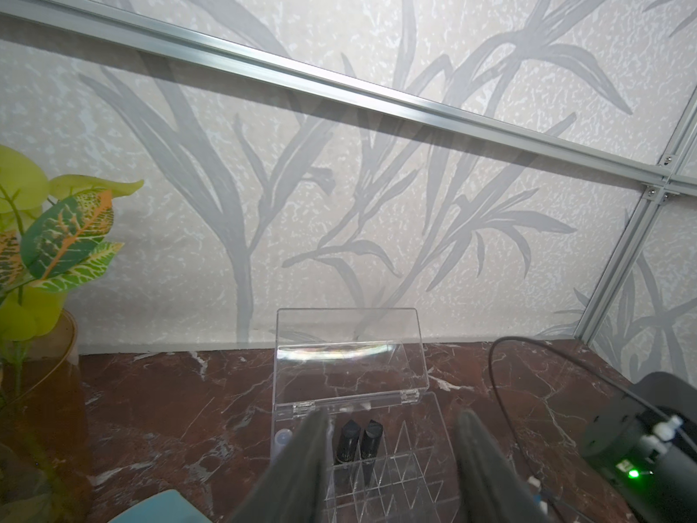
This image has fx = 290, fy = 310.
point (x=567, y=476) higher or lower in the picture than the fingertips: Lower
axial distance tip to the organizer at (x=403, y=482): 13.3 cm
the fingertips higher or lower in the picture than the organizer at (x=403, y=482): Higher
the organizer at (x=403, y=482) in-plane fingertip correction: Right 1.7 cm and down 28.3 cm
